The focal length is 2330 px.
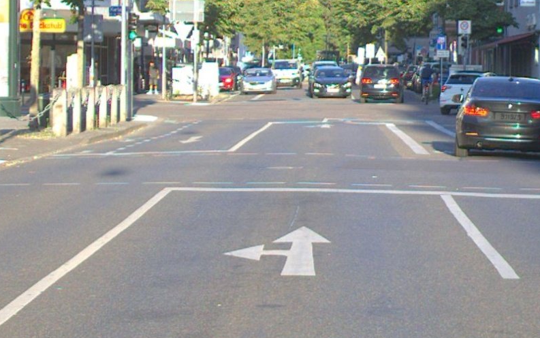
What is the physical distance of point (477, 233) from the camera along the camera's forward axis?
65.9ft

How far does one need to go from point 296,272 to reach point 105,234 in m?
4.05

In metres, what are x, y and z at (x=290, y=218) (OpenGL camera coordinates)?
(0.19, -0.45, -21.54)

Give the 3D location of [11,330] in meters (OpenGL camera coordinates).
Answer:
(-1.42, -0.88, -12.93)

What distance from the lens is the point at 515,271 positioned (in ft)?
54.3

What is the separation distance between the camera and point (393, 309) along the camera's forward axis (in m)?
14.0

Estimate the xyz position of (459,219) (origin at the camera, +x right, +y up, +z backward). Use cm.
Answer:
(175, -46, -2154)

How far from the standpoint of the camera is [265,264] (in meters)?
16.8

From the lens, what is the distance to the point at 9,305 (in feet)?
46.8

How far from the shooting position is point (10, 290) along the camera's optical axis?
15.2 metres

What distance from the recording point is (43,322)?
43.9 feet

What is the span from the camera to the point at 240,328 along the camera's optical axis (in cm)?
1295

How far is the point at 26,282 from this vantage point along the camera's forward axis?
15.8m
